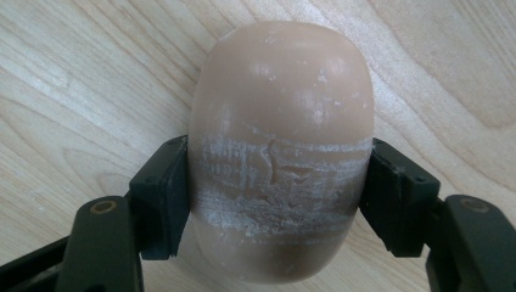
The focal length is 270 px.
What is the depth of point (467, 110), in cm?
9.7
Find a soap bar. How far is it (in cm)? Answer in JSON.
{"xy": [280, 134], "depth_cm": 6.4}
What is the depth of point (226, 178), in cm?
7.0
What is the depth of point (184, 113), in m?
0.097
